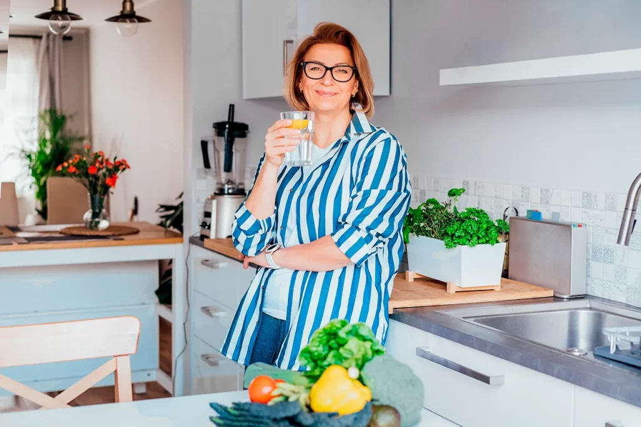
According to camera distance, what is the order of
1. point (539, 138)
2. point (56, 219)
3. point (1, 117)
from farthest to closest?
1. point (56, 219)
2. point (539, 138)
3. point (1, 117)

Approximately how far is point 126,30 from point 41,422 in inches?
135

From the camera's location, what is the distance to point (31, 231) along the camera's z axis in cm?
423

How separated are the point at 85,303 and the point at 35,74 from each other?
5626 millimetres

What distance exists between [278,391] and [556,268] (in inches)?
55.5

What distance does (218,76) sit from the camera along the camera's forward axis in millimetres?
3744

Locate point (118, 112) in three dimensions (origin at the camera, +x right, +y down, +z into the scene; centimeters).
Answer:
(-209, -105, 798)

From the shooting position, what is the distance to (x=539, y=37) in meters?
2.36

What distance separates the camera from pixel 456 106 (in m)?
2.74

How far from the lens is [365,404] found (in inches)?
38.2

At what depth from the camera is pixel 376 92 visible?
3.10 m

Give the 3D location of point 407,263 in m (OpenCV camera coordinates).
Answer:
(0.32, 0.19, 2.89)

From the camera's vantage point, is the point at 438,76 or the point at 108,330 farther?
the point at 438,76

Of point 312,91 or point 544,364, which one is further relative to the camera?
point 312,91

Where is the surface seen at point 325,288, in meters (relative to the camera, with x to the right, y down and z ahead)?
(0.01, 0.19, 2.00)

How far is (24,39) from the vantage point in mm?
8773

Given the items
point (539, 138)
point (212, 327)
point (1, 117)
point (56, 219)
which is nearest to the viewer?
point (1, 117)

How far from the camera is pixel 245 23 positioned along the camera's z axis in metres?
3.63

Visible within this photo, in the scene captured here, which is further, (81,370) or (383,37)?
(81,370)

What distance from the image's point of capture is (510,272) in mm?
2426

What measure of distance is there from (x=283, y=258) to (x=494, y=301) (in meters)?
0.60

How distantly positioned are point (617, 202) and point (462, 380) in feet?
2.28

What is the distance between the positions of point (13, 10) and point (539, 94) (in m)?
6.31
